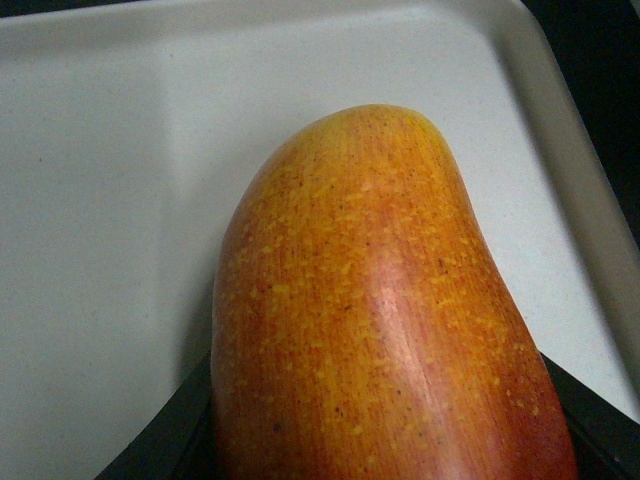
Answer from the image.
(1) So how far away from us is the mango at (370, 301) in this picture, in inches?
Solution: 2.3 inches
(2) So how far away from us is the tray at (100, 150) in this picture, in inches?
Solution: 4.7 inches
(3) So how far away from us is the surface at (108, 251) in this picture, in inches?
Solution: 4.4 inches
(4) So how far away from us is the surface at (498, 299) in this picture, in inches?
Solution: 2.6 inches
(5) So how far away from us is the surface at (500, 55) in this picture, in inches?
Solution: 5.3 inches
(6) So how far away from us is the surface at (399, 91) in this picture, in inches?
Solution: 5.1 inches
